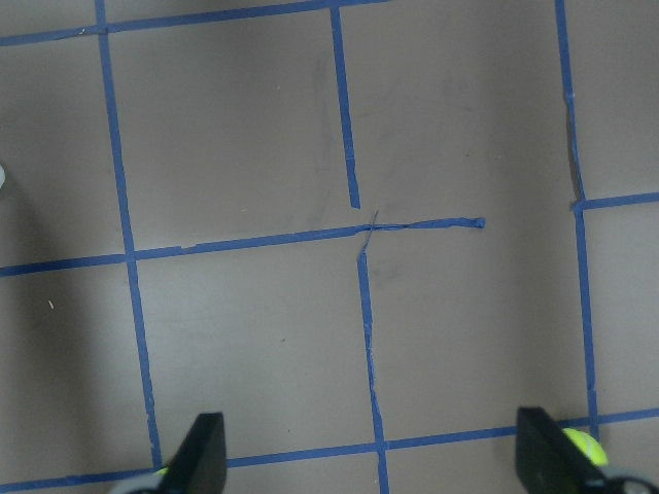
**Question:** Checking: how far is pixel column 581, row 103 from my camera right now?
**Answer:** The camera depth at pixel column 581, row 103 is 50.5 cm.

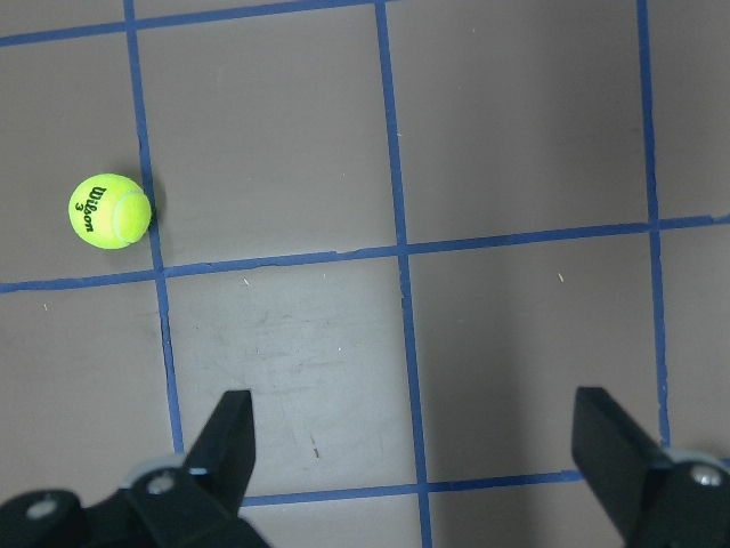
**Question:** Checking: how far is pixel column 648, row 469 from my camera right now?
**Answer:** The camera depth at pixel column 648, row 469 is 10.7 cm.

